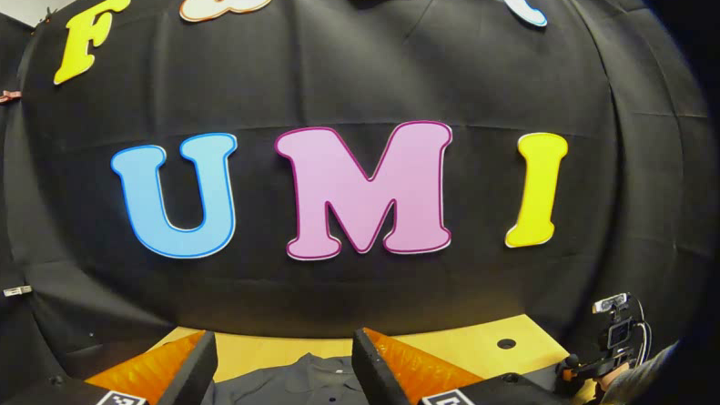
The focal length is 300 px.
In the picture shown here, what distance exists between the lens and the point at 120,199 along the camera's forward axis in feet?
1.797

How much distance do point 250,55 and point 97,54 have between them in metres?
0.470

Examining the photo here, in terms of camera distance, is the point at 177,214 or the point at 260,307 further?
the point at 260,307

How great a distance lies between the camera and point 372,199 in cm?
61.1

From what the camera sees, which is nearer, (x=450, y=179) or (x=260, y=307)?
(x=450, y=179)

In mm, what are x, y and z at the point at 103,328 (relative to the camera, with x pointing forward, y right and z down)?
(595, -811, 496)

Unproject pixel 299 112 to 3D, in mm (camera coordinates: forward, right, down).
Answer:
(559, -117, -210)

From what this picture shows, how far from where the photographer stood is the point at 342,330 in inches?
29.09

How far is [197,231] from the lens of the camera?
1.945ft

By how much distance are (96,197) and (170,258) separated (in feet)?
0.961

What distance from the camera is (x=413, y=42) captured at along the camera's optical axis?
536mm

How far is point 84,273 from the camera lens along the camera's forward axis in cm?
58.3

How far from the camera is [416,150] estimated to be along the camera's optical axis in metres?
0.588

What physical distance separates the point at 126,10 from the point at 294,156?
2.287 ft

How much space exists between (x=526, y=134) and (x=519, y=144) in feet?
0.122

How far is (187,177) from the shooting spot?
1.843 feet

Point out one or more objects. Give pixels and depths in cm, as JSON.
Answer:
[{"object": "light wooden table", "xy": [475, 348], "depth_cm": 65.7}]
